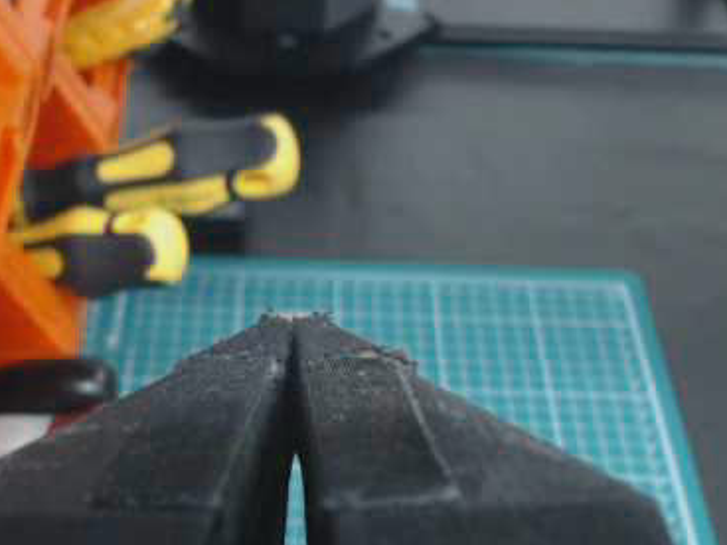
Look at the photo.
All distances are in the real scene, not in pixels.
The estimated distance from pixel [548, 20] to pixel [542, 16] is 0.7 centimeters.
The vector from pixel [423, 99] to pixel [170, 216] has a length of 40.8 centimeters.
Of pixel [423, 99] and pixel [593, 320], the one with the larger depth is pixel [423, 99].
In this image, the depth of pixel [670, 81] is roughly 81.8 centimeters.
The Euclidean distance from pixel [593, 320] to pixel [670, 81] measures 24.7 centimeters.
